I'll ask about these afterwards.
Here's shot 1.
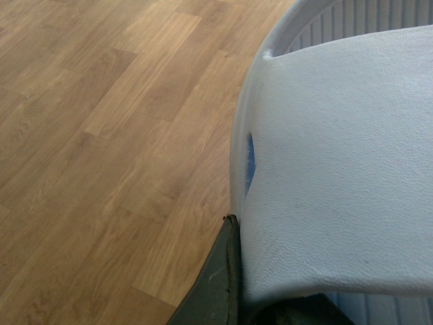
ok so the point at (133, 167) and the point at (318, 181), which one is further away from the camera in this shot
The point at (133, 167).

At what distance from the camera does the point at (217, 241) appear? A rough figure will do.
3 inches.

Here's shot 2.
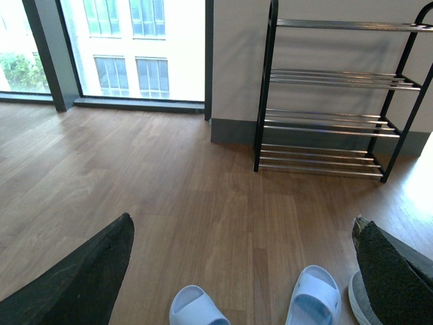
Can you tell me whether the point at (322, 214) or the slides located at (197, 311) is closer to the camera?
The slides located at (197, 311).

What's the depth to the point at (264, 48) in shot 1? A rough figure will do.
4 inches.

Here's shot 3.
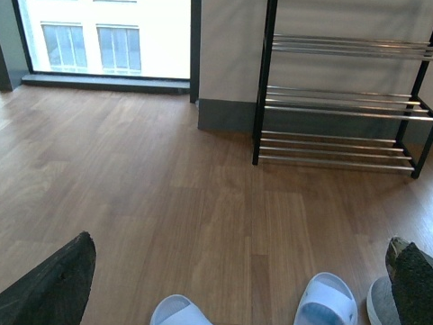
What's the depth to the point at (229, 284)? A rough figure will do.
29 inches.

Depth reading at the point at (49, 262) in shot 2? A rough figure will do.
27 inches.

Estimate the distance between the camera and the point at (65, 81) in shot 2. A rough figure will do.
63 inches.

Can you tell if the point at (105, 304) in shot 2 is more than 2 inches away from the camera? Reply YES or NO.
YES.

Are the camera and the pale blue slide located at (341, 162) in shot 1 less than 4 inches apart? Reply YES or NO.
YES.

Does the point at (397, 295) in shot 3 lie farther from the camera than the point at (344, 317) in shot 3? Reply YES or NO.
NO.

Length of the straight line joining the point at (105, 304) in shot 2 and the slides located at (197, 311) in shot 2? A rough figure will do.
21 inches.

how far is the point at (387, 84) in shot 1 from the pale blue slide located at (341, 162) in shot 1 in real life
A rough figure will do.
1 inch.

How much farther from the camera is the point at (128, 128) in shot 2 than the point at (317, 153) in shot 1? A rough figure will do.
52 inches.

